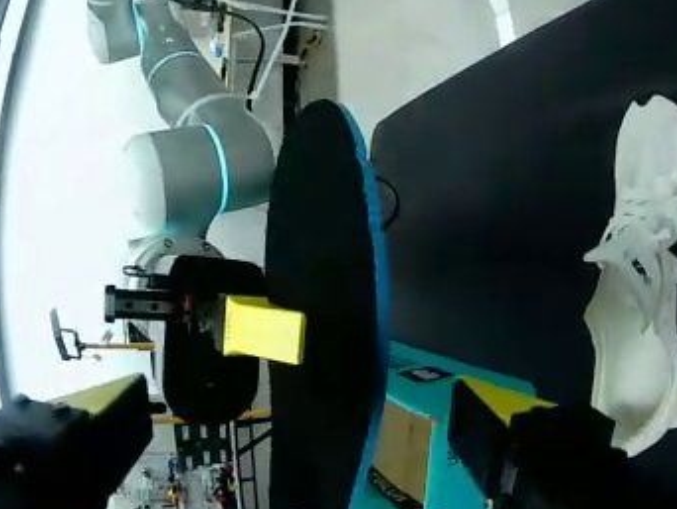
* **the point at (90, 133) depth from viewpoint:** 8.7 ft.
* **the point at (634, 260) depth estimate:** 0.7 ft.
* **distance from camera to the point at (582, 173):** 1.2 ft.
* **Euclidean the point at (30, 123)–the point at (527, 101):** 11.1 ft.
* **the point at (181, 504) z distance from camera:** 9.5 ft.
